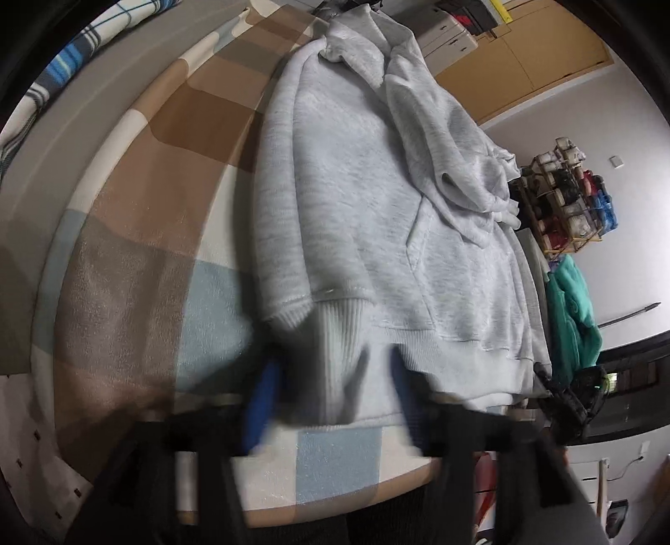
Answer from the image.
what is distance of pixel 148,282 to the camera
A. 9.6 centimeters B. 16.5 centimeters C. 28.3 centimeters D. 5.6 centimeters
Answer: A
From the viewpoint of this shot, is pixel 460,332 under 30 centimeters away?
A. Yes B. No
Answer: A
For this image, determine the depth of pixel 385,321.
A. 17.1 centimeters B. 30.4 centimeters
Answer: A
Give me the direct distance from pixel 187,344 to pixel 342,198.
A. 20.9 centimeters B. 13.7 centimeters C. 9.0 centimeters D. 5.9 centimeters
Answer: B
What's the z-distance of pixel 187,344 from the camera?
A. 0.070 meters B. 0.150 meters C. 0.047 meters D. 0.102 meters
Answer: D
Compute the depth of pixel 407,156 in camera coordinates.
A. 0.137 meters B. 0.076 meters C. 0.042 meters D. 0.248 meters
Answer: D
